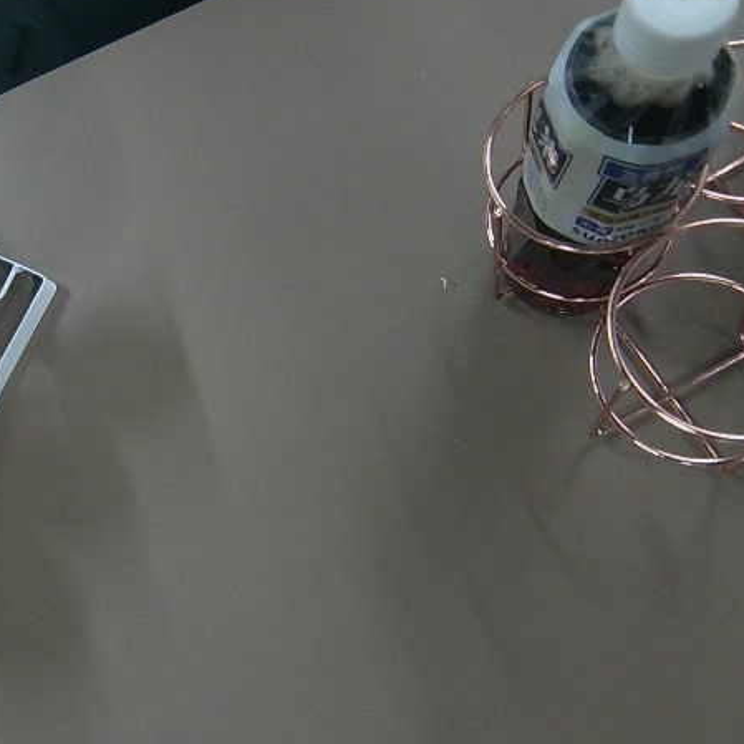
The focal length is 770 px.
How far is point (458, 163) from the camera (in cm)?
45.2
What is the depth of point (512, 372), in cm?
41.1
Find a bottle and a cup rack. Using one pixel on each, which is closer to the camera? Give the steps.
Bottle: pixel (643, 88), depth ≈ 23.4 cm
Cup rack: pixel (736, 247), depth ≈ 40.0 cm
Depths: 23.4 < 40.0
Answer: bottle
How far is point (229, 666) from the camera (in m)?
0.41
